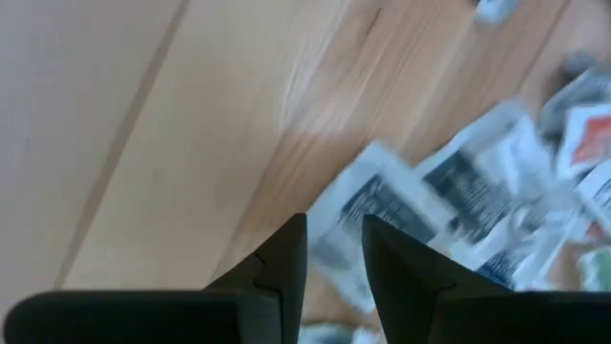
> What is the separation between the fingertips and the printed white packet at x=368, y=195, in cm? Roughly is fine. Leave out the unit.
2
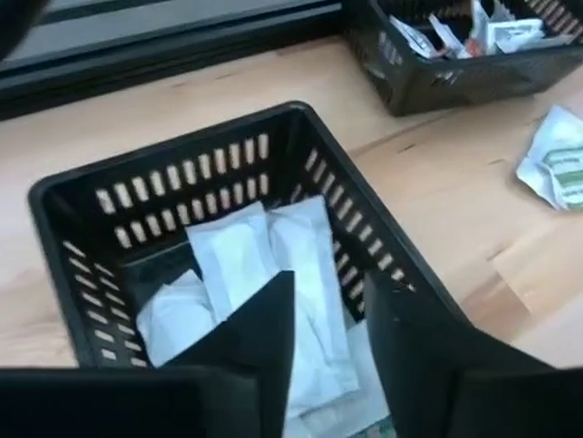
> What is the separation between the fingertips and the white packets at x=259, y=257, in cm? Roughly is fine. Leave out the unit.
6
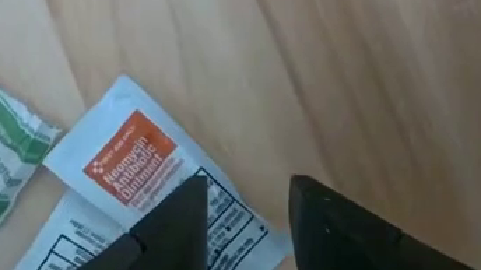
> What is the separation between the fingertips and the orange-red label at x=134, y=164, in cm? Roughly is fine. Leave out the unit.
3
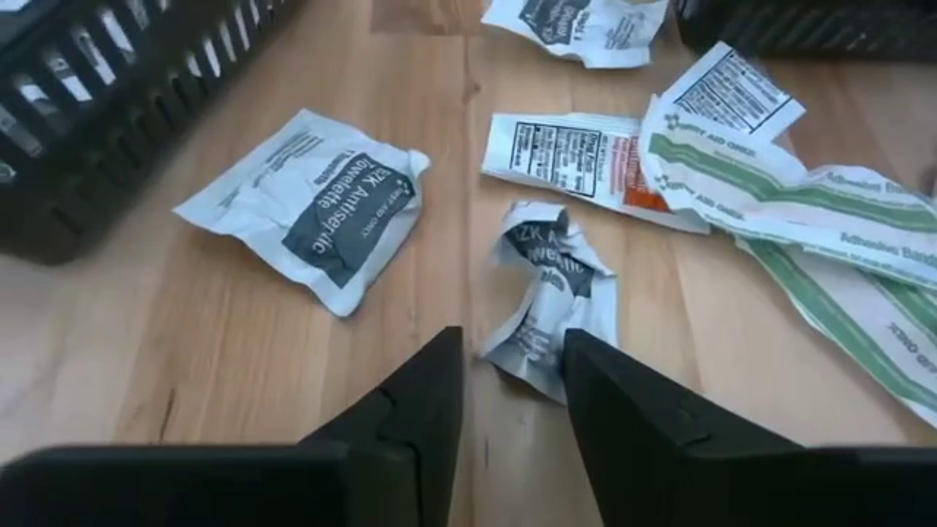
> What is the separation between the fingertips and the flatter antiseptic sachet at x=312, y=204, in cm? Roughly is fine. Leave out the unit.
6
